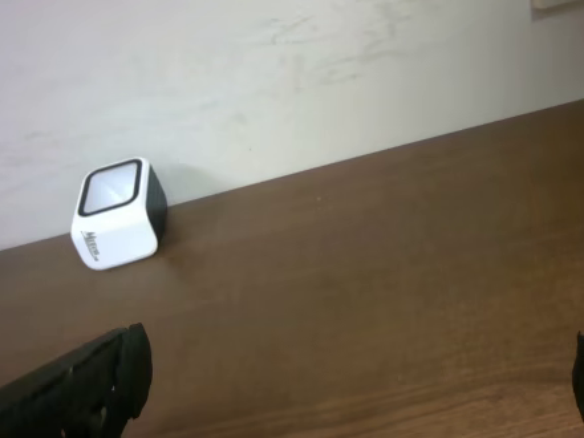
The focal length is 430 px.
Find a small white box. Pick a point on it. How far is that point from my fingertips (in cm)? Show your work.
Where the fingertips would meet: at (351, 355), depth ≈ 9.5 cm
Small white box: at (121, 207), depth ≈ 50.0 cm
Ahead = object depth - fingertip depth = 50.0 - 9.5 = 40.5 cm
Right of the fingertips ≈ -26.9 cm
Down from the fingertips ≈ -2.3 cm
Straight-line distance = sqrt(ahead^2 + right^2 + down^2) = sqrt(40.5^2 + (-26.9)^2 + (-2.3)^2) = 48.7 cm
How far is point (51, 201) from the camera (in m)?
0.615
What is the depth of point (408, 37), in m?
0.570
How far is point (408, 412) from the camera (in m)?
0.271
